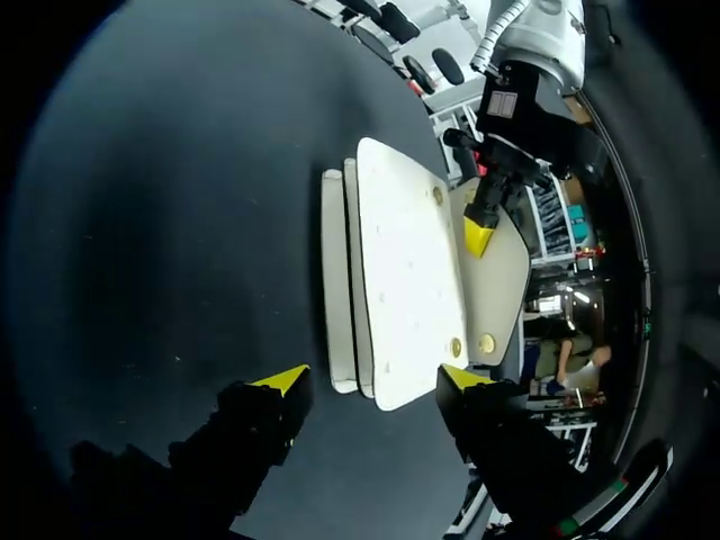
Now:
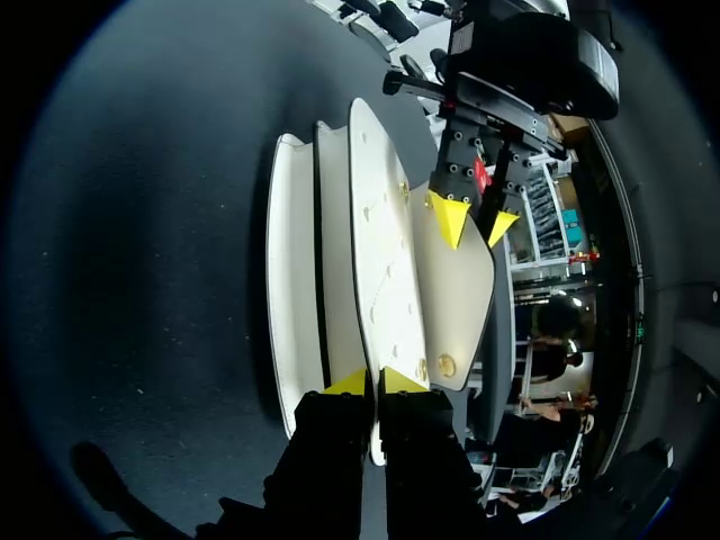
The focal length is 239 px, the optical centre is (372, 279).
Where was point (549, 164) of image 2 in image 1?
hidden
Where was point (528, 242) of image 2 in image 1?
[535, 238]
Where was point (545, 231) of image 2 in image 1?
[551, 227]
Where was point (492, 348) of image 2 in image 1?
hidden
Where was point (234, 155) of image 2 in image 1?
[262, 158]
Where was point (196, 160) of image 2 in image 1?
[229, 161]
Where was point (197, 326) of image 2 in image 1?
[234, 301]
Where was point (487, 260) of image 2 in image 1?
moved
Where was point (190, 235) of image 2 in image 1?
[228, 225]
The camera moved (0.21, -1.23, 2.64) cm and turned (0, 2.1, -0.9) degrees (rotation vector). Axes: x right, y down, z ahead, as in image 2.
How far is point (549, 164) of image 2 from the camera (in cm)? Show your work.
Same point in image 1: hidden, so can't triangulate
Depth by eye ≈ 196.4 cm
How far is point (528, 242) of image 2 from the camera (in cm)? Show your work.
Same point in image 1: (535, 238)
Lens distortion: too large to triangulate
Depth by eye ≈ 224.6 cm
